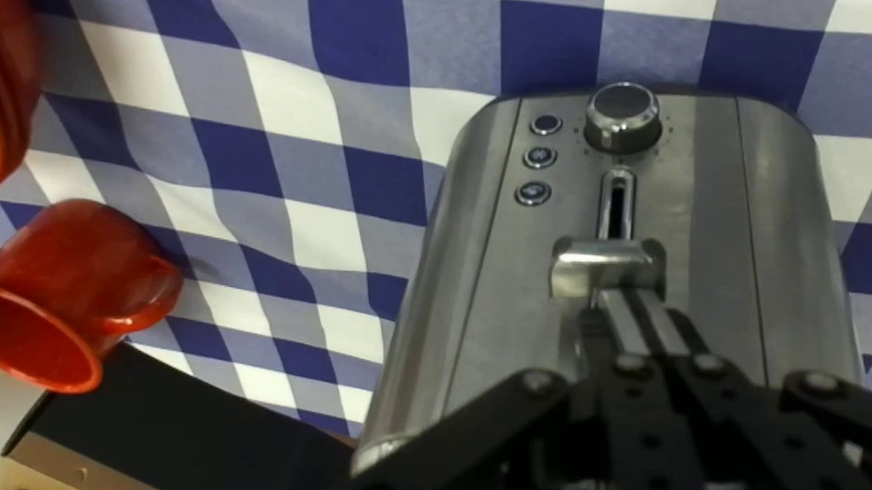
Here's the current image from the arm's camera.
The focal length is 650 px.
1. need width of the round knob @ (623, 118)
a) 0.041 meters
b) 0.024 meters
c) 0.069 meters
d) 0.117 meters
b) 0.024 meters
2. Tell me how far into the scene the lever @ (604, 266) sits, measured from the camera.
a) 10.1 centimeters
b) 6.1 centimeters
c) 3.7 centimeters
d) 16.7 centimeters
d) 16.7 centimeters
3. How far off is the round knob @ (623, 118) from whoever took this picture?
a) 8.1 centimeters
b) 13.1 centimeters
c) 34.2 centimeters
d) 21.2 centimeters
d) 21.2 centimeters
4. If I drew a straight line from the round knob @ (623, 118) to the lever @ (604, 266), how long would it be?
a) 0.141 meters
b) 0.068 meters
b) 0.068 meters
